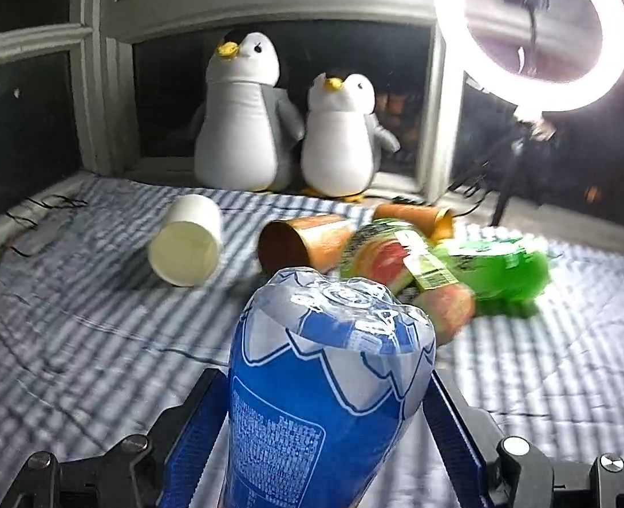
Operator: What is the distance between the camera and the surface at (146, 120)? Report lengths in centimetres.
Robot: Roughly 73 cm.
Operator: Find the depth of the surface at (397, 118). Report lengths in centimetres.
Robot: I'd say 59 cm.
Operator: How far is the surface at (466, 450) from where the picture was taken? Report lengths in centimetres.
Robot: It's about 7 cm away.
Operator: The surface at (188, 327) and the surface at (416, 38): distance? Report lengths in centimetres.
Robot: Looks like 56 cm.
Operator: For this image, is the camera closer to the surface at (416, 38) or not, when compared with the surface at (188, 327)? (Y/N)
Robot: N
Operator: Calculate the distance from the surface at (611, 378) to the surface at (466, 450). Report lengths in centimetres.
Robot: I get 30 cm.
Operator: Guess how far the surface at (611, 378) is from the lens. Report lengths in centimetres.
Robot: Close to 23 cm.
